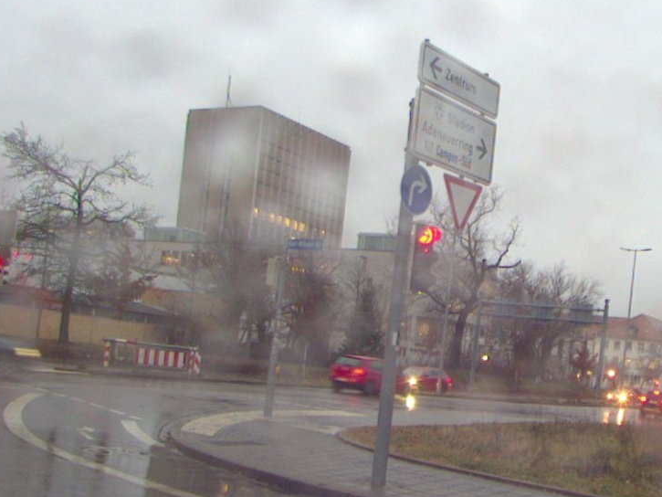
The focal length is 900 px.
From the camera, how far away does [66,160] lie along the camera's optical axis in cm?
5604

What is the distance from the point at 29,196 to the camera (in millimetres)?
56361

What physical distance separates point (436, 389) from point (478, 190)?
38036mm

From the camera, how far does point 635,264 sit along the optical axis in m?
71.2

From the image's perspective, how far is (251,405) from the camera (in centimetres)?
2077

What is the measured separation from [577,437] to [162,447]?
9.00 meters

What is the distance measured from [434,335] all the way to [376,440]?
52.7 metres

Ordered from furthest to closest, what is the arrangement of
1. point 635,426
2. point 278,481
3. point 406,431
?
1. point 635,426
2. point 406,431
3. point 278,481

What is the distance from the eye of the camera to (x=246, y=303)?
77438 millimetres

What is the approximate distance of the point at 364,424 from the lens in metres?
18.3

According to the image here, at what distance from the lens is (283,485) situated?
10.8 m

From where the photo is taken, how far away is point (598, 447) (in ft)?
53.3

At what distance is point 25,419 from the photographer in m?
14.5

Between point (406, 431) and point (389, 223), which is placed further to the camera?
point (406, 431)

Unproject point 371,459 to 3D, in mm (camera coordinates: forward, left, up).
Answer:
(13169, -596, -3021)

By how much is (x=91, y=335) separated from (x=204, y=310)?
39.4ft

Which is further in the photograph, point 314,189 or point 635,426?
point 635,426

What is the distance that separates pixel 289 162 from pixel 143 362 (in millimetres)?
21044

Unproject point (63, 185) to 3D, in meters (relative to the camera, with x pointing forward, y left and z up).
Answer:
(58.64, 16.33, 3.58)

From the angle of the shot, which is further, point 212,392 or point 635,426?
point 212,392

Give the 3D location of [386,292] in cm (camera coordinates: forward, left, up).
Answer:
(1144, -72, -54)

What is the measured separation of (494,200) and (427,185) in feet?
3.09

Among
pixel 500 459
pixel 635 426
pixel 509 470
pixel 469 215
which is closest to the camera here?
pixel 469 215
